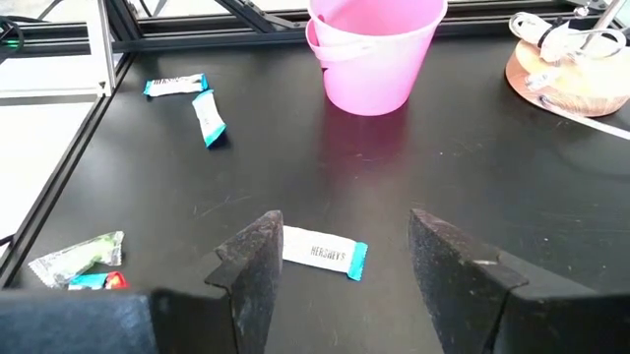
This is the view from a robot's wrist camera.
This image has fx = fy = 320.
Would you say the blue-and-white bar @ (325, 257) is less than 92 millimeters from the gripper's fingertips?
No
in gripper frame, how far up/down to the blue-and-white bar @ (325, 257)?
113 millimeters down
